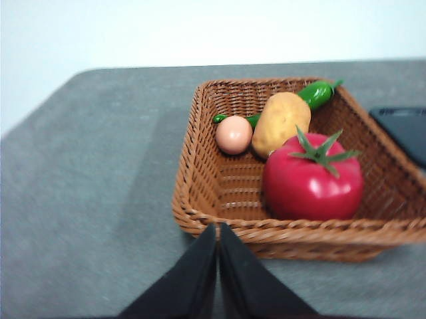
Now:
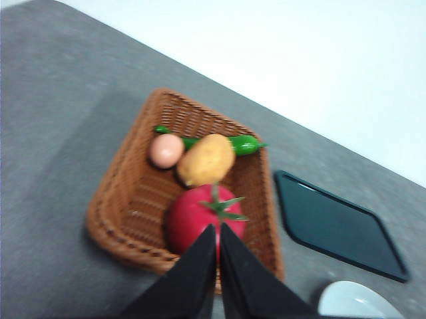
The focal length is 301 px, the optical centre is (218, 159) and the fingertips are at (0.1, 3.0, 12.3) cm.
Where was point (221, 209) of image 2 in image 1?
[320, 154]
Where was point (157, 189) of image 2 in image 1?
[242, 175]
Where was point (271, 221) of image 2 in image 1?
[391, 151]
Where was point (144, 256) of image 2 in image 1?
[252, 232]
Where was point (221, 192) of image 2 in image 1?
[311, 138]
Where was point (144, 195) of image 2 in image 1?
[231, 185]
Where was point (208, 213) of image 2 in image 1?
[305, 164]
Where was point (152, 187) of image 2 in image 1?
[236, 176]
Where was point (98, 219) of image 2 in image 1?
[186, 211]
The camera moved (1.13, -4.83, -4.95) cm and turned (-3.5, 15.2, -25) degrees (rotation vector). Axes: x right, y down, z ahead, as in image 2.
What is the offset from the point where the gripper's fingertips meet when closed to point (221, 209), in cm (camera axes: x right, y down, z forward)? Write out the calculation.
Match in image 1: (320, 154)
Lens distortion: small
With the camera's turn undone = (320, 154) rotated by (3.5, -15.2, 25) degrees = (236, 161)
Disparity in y = 161 - 209 = -48 px
Pixels from centre = 161 - 159 = 2 px
Depth = (focal length * move down - pixels from centre * move ahead) / disparity = (301 * (-4.83) - 2 * (-4.95)) / (-48) = (-1453.83 - (-9.9)) / (-48) = -1443.93 / (-48) = 30.1 cm
Right of the camera = (x - centre x) * depth / focal length = (221 - 218) * 30.1 / 301 = 0.3 cm
Down from the camera = (y - centre y) * depth / focal length = (209 - 159) * 30.1 / 301 = 5.0 cm
Offset = (right, down, depth) - fingertips = (0.3, 5.0, 30.1) - (0.1, 3.0, 12.3) = (0.2, 2.0, 17.8) cm
Between the fingers? no
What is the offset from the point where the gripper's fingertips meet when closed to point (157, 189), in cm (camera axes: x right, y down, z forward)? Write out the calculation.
Match in image 1: (242, 175)
Lens distortion: small
With the camera's turn undone = (242, 175) rotated by (3.5, -15.2, 25) degrees = (159, 149)
Disparity in y = 149 - 189 = -40 px
Pixels from centre = 149 - 159 = -10 px
Depth = (focal length * move down - pixels from centre * move ahead) / disparity = (301 * (-4.83) - (-10) * (-4.95)) / (-40) = (-1453.83 - 49.5) / (-40) = -1503.33 / (-40) = 37.6 cm
Right of the camera = (x - centre x) * depth / focal length = (157 - 218) * 37.6 / 301 = -7.6 cm
Down from the camera = (y - centre y) * depth / focal length = (189 - 159) * 37.6 / 301 = 3.7 cm
Offset = (right, down, depth) - fingertips = (-7.6, 3.7, 37.6) - (0.1, 3.0, 12.3) = (-7.7, 0.7, 25.3) cm
Between the fingers? no
